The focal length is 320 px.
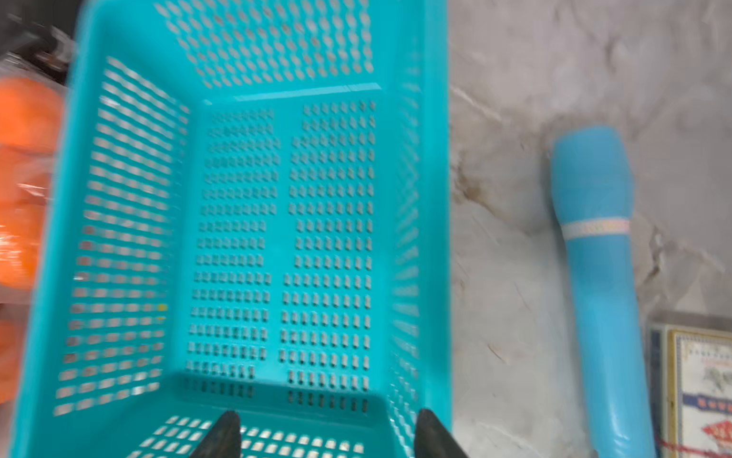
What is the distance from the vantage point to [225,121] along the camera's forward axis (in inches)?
12.39

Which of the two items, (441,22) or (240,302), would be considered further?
(240,302)

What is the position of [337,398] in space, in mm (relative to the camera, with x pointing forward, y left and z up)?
(256, 24, -129)

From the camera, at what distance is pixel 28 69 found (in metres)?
0.31

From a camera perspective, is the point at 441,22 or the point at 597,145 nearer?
the point at 441,22

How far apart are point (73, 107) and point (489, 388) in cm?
36.6

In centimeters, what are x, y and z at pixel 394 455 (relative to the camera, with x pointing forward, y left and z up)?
(21.1, -1.8, -14.0)

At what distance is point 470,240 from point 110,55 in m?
0.32

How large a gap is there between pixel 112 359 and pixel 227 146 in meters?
0.20

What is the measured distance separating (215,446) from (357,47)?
0.28m

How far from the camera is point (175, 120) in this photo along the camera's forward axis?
0.29 metres

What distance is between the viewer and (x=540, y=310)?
261mm

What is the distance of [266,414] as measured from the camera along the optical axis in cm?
25.6

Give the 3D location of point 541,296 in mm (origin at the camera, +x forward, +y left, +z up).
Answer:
(263, -132, -49)

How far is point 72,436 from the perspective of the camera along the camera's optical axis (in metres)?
0.19

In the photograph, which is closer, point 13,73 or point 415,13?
point 415,13

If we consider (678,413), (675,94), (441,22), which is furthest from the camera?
(675,94)

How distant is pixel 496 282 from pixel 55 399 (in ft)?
1.07

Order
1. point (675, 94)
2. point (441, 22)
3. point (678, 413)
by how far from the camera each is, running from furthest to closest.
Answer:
point (675, 94), point (678, 413), point (441, 22)

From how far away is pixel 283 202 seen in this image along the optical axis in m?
0.29

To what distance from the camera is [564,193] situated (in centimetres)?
25.4

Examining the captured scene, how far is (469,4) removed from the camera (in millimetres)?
317

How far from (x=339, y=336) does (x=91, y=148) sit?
0.23m
